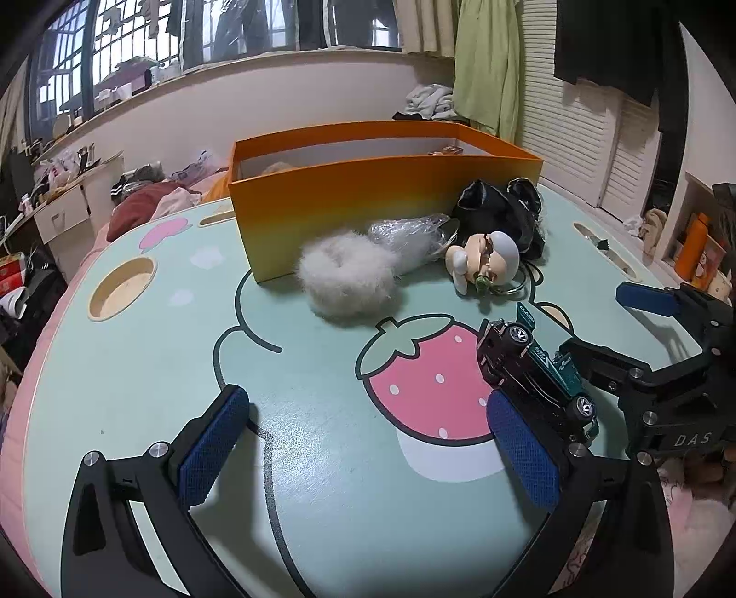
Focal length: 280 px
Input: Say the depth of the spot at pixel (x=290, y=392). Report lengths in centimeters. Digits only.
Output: 12.1
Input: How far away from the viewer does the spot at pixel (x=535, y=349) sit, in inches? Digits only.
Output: 4.2
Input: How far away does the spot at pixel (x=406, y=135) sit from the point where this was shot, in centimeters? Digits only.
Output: 24.9
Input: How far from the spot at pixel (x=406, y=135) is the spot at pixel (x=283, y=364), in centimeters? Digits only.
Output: 24.7
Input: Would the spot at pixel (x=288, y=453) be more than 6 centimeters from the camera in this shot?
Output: yes
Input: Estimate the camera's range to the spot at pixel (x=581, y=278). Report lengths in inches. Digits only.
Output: 7.6
